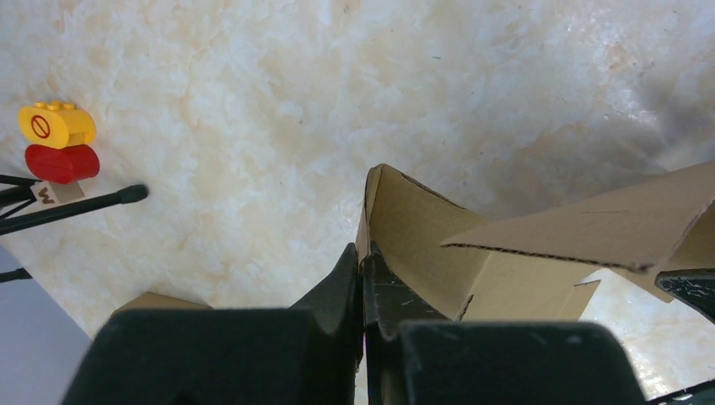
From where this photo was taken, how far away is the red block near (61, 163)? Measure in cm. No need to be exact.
I'd estimate 38 cm.
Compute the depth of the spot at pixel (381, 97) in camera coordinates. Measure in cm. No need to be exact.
Estimated at 31 cm.
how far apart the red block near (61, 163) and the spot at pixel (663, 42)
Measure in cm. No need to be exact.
~54 cm
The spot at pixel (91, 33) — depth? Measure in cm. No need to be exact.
36 cm or so.
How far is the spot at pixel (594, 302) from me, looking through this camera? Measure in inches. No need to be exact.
Roughly 12 in.
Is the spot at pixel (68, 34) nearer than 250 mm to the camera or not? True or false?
false
